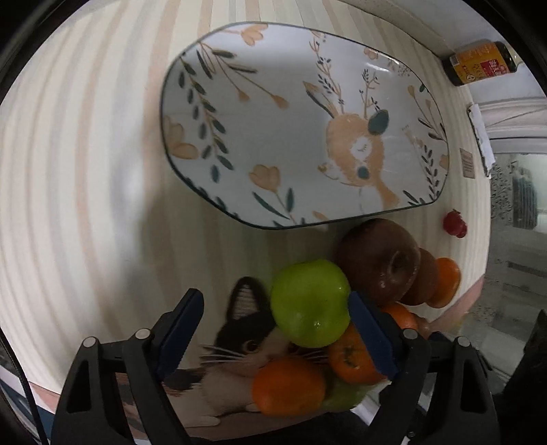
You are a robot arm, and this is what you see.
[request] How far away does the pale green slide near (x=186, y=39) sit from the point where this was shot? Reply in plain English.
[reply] I don't see the pale green slide anywhere in the frame.
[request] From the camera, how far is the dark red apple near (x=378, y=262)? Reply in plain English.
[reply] The dark red apple near (x=378, y=262) appears at a camera distance of 12.8 centimetres.
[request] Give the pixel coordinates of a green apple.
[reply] (x=310, y=303)
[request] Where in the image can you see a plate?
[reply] (x=239, y=113)
